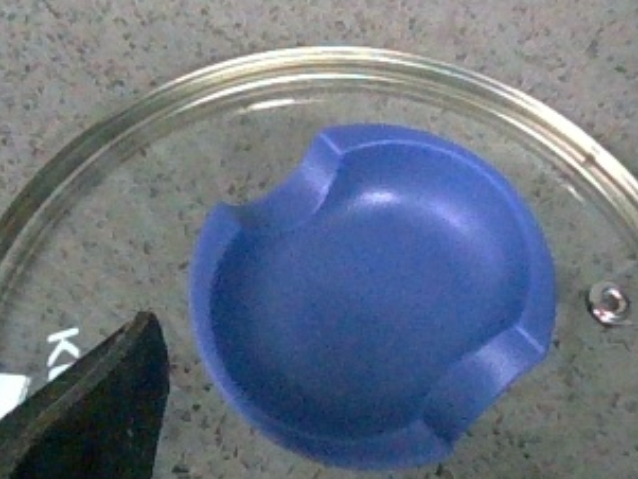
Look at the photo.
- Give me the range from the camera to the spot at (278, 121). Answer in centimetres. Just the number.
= 21.4
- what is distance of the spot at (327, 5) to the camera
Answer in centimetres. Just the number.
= 23.7
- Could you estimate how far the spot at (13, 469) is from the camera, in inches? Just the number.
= 3.1
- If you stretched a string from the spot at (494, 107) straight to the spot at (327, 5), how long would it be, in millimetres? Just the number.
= 57
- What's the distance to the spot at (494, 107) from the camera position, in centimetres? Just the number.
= 21.9
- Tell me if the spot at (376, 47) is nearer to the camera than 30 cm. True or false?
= True.
